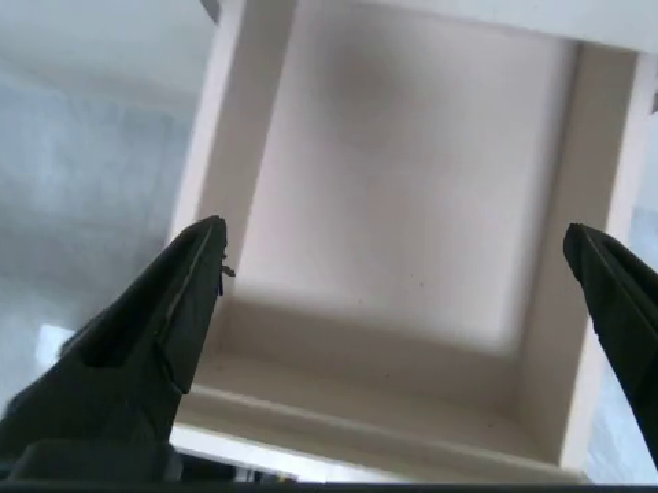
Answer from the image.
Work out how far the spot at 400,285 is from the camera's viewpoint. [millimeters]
The spot at 400,285 sits 483 millimeters from the camera.
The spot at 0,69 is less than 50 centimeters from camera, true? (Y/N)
N
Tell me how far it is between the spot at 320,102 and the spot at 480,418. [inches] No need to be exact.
A straight line from the spot at 320,102 to the spot at 480,418 would be 14 inches long.
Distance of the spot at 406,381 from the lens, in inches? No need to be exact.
Looking through the camera, the spot at 406,381 is about 19 inches away.
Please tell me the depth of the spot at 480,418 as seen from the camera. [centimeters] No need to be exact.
From the lens, the spot at 480,418 is about 42 centimeters away.
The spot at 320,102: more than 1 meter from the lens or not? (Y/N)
N
